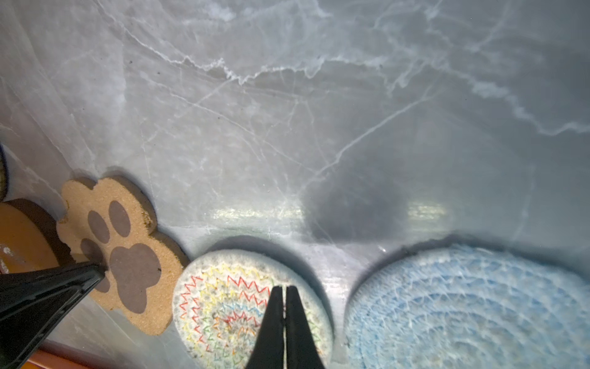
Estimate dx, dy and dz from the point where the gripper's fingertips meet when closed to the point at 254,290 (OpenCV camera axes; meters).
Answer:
(-0.018, 0.008, 0.022)

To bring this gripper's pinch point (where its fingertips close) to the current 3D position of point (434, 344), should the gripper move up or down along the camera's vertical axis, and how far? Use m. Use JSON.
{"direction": "down", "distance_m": 0.023}

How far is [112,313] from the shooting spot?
188mm

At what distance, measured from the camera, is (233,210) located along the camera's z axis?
0.121 metres

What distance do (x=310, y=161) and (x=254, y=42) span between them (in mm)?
58

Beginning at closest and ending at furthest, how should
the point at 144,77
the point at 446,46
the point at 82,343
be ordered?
1. the point at 446,46
2. the point at 144,77
3. the point at 82,343

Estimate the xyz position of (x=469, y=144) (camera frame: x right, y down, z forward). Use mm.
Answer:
(71, -12, 81)

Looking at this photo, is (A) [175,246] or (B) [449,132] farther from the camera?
(A) [175,246]

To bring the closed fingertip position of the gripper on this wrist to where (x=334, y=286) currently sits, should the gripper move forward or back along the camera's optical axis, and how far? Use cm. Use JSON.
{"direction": "forward", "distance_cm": 1.8}

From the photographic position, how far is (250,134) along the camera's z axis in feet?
0.353

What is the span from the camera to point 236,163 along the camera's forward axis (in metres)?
0.114

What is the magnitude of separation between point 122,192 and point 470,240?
0.193 metres

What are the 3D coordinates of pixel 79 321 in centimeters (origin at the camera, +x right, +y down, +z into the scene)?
(-21.1, 13.5, 20.9)

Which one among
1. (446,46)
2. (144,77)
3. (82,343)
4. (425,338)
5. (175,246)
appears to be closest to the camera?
(446,46)

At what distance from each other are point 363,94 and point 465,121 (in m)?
0.039

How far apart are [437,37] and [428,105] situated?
0.074 ft

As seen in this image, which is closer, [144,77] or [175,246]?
[144,77]

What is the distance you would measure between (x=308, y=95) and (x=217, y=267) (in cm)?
10.0

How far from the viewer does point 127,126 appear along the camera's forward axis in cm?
13.1

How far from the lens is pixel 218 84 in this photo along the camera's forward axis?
10.7 cm

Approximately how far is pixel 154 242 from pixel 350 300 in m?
0.127

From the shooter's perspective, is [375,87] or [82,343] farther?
[82,343]

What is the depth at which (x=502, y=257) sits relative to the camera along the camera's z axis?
0.082 meters

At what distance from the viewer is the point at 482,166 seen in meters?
0.081

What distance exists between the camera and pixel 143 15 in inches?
4.35

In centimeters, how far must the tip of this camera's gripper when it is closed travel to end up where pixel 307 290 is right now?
2.1

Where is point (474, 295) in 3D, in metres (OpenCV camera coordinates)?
(0.079, 0.046, 0.087)
